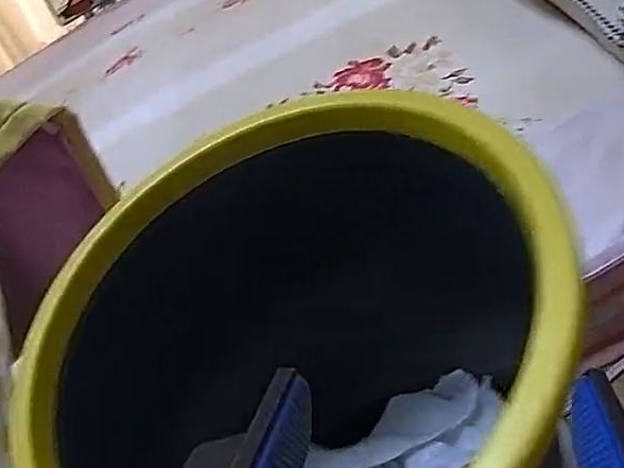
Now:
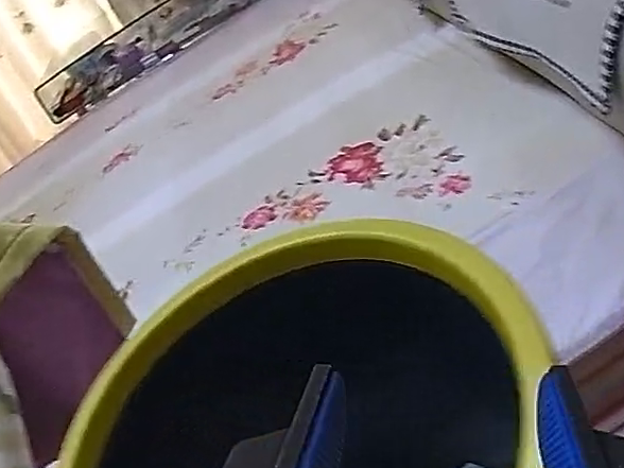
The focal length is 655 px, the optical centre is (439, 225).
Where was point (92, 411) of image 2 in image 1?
[67, 284]
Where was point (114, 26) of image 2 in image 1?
out of view
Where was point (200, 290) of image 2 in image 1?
[198, 155]
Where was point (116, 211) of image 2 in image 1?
[115, 113]
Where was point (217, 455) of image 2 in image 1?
[198, 335]
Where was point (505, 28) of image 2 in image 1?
out of view
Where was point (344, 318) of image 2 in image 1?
[346, 196]
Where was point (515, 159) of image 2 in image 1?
[524, 87]
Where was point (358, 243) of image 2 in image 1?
[371, 112]
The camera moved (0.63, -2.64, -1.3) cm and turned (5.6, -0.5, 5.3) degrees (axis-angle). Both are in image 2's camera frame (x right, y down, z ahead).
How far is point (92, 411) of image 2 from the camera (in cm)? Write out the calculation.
In image 1: (67, 284)
Lens distortion: too large to triangulate
Depth ≈ 27.7 cm
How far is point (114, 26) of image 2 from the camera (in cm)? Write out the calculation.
In image 1: out of view, so can't triangulate
Depth ≈ 248.0 cm
